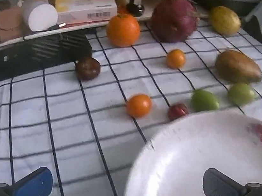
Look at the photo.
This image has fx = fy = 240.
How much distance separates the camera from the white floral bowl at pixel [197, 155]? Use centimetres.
22.7 centimetres
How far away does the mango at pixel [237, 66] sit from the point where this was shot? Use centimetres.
29.7 centimetres
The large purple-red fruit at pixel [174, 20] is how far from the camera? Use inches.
13.1 inches
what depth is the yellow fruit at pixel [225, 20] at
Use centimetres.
38.0 centimetres
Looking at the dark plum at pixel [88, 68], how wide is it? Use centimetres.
3.3 centimetres
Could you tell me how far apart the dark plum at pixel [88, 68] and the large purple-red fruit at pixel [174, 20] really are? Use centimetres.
15.1 centimetres
